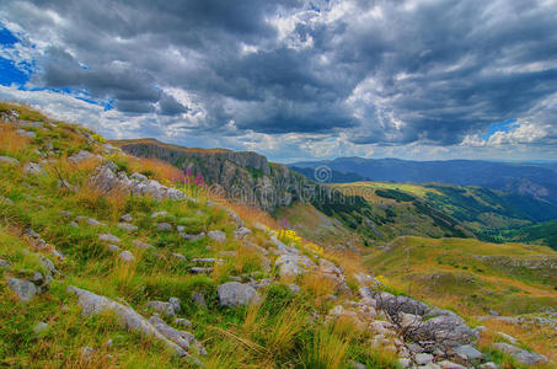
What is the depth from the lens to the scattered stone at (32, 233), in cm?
496.3
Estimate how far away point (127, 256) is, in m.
5.143
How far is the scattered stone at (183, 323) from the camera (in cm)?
400.6
